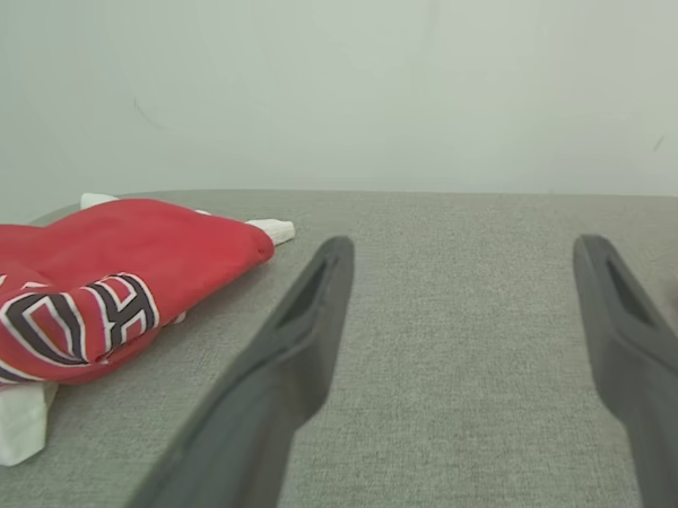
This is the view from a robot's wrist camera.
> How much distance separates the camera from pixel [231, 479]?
roughly 6.9 cm
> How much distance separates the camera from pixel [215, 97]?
roughly 61.8 cm
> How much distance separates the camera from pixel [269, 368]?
roughly 8.0 cm
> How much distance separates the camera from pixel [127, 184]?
roughly 68.5 cm
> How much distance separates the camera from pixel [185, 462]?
roughly 6.9 cm
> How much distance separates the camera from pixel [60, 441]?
roughly 26.8 cm
